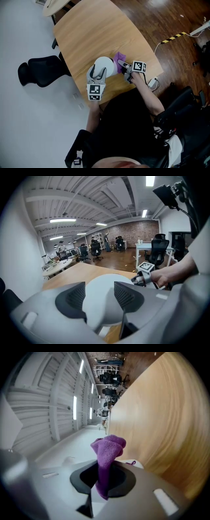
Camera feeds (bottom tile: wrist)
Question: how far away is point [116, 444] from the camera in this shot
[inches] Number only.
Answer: 3.5

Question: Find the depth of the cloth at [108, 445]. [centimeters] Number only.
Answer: 8.9

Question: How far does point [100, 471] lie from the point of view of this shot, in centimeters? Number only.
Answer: 7.8

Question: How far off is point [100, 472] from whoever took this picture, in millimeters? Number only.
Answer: 77

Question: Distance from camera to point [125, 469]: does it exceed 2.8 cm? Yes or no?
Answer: yes

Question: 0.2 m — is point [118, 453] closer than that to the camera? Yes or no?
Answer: yes

